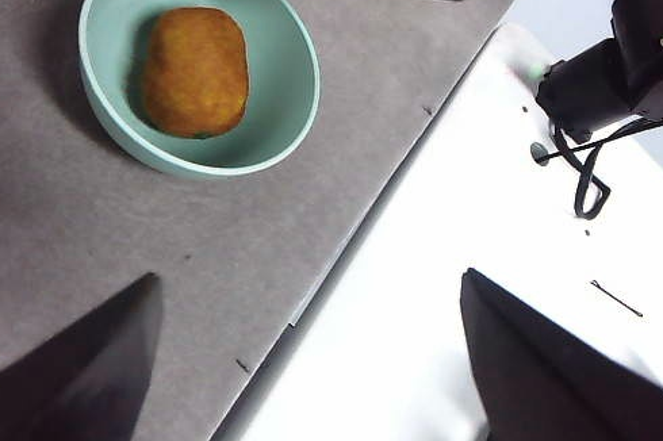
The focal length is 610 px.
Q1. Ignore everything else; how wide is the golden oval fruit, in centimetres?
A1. ~5.2 centimetres

